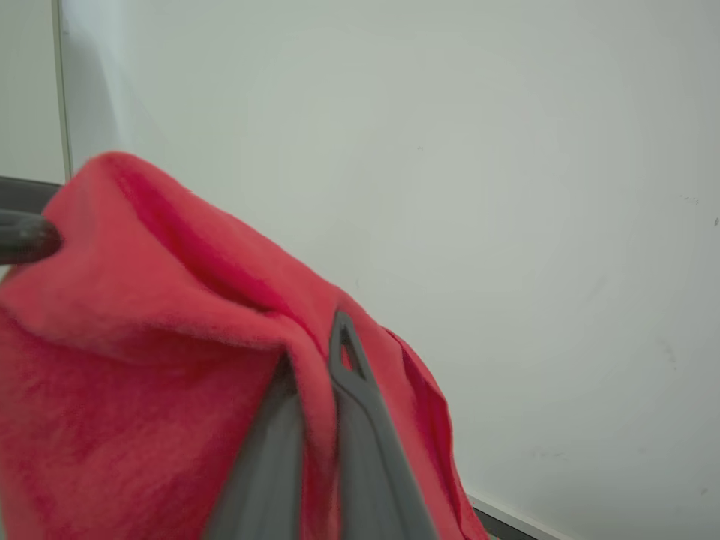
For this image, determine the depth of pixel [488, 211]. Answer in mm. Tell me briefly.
About 462 millimeters from the camera.
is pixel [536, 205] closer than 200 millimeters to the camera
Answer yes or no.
no
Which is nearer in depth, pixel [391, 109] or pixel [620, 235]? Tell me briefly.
The nearer one is pixel [620, 235].
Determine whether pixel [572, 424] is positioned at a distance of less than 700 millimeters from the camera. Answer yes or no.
yes
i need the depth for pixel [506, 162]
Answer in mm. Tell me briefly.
About 446 millimeters.
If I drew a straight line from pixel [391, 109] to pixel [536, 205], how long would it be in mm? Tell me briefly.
Estimated: 213 millimeters.
